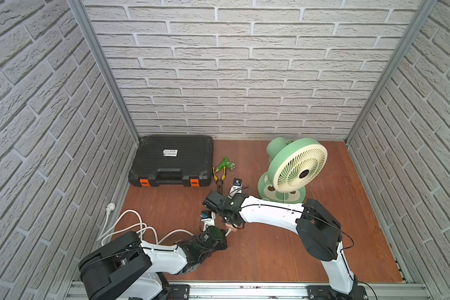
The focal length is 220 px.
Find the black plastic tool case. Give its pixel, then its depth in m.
(163, 160), 1.058 m
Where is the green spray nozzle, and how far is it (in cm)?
(225, 162), 109.4 cm
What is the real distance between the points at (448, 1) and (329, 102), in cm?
48.6
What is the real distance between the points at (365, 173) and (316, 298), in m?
0.670
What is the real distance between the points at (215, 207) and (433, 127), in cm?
76.6
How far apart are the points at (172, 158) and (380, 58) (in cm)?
100.1
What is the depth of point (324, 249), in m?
0.499
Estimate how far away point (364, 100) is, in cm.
106.9
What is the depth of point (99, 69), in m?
0.918
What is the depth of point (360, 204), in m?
0.987
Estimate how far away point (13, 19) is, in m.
0.544
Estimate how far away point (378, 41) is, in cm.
86.8
